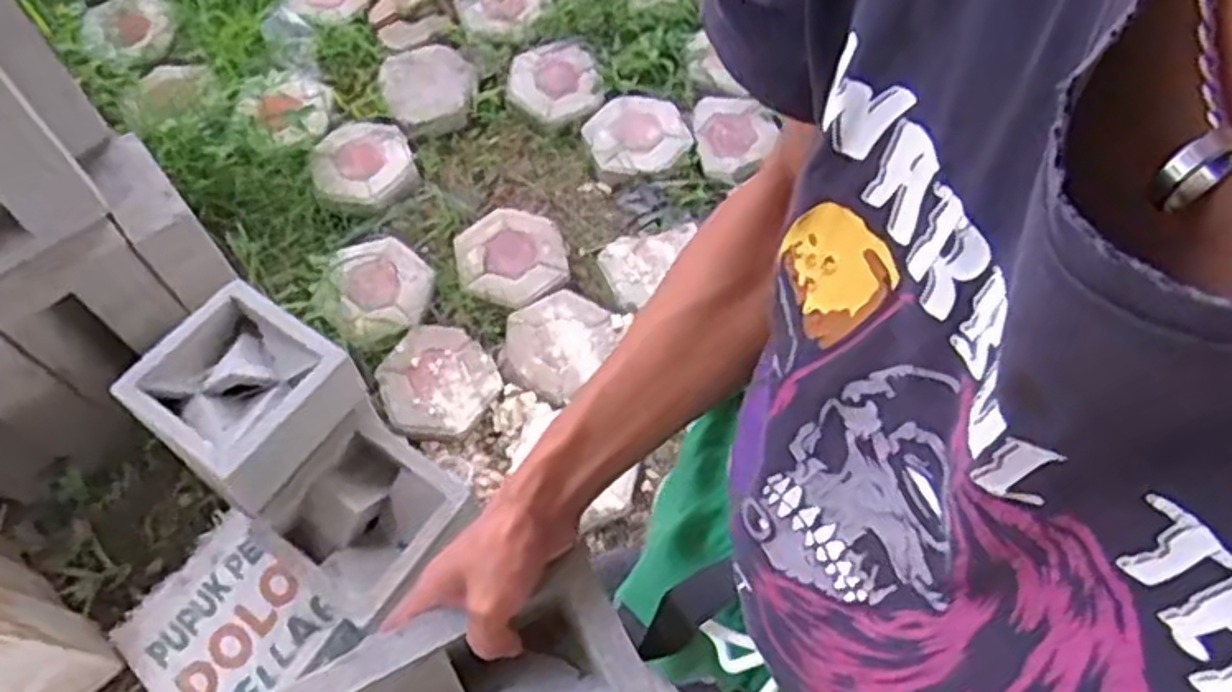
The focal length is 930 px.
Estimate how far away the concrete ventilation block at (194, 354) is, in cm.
114.7
